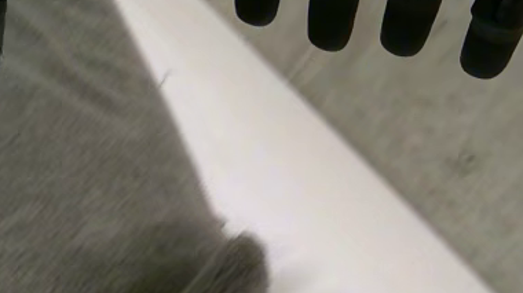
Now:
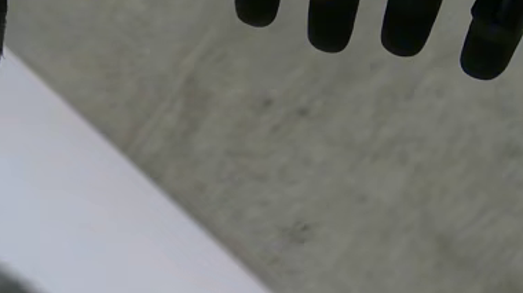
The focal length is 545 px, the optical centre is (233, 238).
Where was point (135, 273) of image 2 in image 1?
[302, 181]
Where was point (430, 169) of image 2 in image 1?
out of view
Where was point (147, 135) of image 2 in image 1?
[309, 60]
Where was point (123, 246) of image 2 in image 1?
[289, 157]
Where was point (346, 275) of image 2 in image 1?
[512, 211]
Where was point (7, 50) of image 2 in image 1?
out of view
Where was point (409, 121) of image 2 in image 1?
out of view
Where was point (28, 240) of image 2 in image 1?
[208, 136]
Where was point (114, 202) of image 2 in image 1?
[279, 119]
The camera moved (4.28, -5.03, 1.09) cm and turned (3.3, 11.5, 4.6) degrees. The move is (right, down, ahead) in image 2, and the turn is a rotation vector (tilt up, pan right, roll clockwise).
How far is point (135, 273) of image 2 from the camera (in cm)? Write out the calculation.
Same point in image 1: (302, 181)
Lens distortion: small
With the camera's turn undone = (302, 181) rotated by (-3.3, -11.5, -4.6) degrees = (189, 212)
Disparity in y = 212 - 273 = -61 px
Pixels from centre = 212 - 238 = -26 px
Depth = (focal length * move down - pixels from centre * move ahead) / disparity = (545 * (-5.03) - (-26) * 1.09) / (-61) = (-2741.35 - (-28.34)) / (-61) = -2713.01 / (-61) = 44.5 cm
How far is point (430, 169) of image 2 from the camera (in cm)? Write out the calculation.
Same point in image 1: out of view, so can't triangulate
Depth by eye: about 50.4 cm
